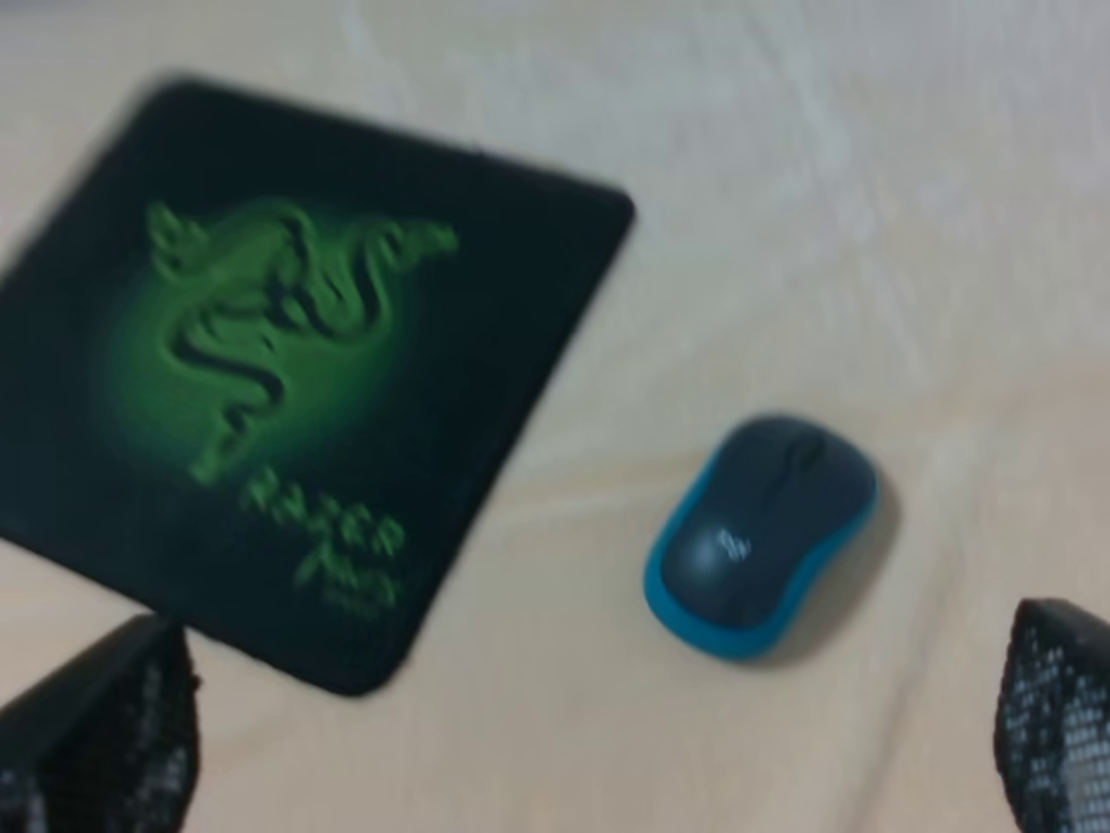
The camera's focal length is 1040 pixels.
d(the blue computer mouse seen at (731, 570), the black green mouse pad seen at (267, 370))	23 cm.
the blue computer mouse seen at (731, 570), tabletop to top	4 cm.
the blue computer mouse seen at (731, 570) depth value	35 cm.
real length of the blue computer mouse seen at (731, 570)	9 cm.
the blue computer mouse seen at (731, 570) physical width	5 cm.
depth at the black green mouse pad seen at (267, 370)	46 cm.
